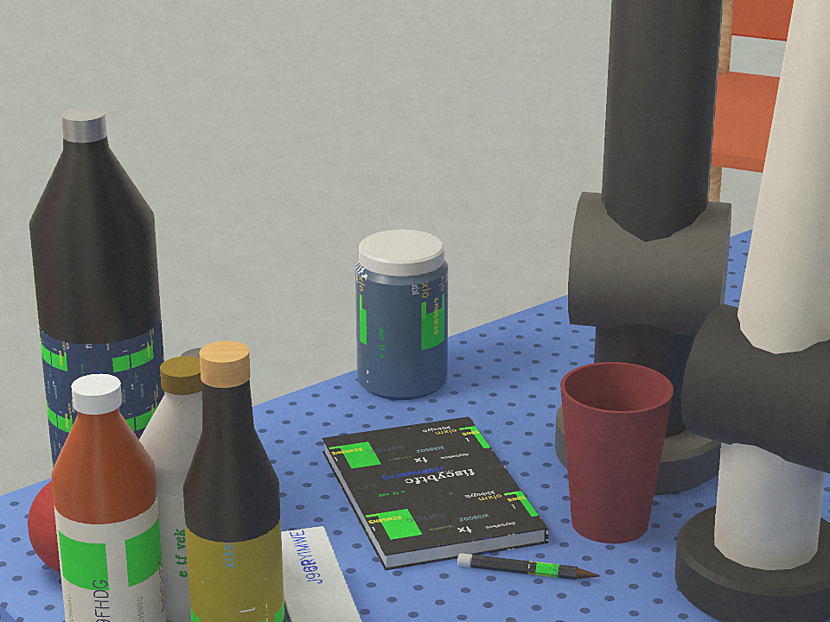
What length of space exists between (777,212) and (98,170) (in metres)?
0.46

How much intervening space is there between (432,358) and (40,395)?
166.7cm

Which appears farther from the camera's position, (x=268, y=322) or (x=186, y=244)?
(x=186, y=244)

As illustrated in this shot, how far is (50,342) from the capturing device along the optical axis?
1.28 meters

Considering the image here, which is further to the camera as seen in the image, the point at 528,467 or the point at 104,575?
the point at 528,467

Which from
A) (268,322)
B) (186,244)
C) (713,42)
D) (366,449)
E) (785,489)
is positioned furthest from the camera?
(186,244)

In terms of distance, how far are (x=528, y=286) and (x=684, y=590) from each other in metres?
2.23

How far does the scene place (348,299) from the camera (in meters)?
3.40

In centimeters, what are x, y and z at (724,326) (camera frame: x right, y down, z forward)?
(20.5, 1.1, 118.8)

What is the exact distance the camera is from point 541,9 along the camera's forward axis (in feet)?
17.41

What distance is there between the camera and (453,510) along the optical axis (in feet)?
4.38

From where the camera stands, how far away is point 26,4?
5.36 meters

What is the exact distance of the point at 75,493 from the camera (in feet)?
3.63

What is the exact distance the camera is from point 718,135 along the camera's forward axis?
9.377 feet

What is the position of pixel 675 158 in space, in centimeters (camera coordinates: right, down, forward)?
(18.9, -11.0, 129.7)

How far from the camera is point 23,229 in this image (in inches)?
146.76

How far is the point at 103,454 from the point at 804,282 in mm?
457
